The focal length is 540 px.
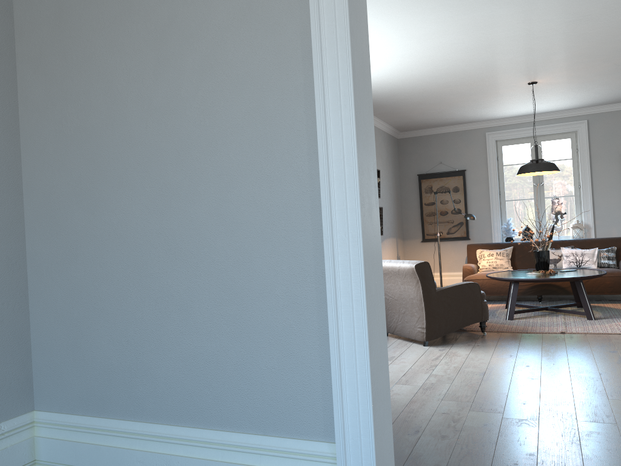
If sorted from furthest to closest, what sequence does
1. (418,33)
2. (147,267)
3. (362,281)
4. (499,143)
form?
1. (499,143)
2. (418,33)
3. (147,267)
4. (362,281)

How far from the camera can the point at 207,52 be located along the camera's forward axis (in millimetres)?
2106

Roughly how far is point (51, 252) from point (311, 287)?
4.27 ft

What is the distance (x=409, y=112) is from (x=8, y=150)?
5.93 m

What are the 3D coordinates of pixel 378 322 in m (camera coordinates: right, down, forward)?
(0.25, 0.34, 1.95)

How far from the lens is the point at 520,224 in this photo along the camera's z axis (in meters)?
8.43

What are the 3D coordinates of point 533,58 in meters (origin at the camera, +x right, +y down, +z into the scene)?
(2.24, -1.72, 5.41)

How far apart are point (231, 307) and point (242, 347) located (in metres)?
0.16

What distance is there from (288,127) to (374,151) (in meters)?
0.34

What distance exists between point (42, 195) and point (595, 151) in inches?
306

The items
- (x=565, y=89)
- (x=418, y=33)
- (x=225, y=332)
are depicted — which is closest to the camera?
(x=225, y=332)

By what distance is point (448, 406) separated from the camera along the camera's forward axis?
3297 mm

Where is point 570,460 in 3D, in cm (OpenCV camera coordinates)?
(119, 105, 246)

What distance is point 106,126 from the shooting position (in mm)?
2319

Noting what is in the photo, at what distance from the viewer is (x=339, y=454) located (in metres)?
1.86

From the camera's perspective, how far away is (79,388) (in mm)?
2403

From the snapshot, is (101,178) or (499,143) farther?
(499,143)

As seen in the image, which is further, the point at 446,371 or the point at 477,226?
the point at 477,226

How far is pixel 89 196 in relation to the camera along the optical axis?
2363 millimetres

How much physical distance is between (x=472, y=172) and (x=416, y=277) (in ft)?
13.9

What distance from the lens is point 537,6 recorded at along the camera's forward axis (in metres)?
4.12

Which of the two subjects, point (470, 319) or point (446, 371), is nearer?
point (446, 371)

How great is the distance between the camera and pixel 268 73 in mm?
1998
